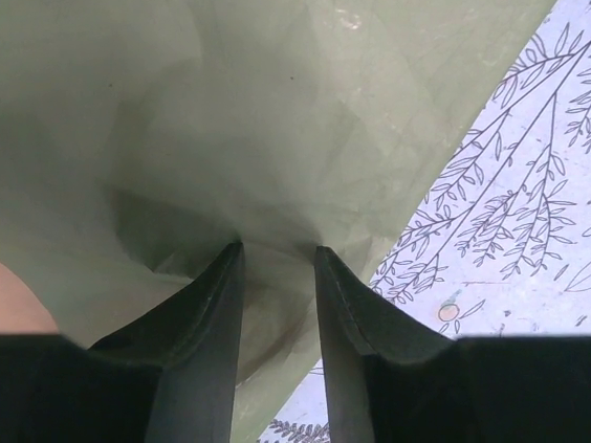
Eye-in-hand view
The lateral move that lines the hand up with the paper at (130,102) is 41 millimetres left.
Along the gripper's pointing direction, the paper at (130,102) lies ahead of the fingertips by 17 millimetres.
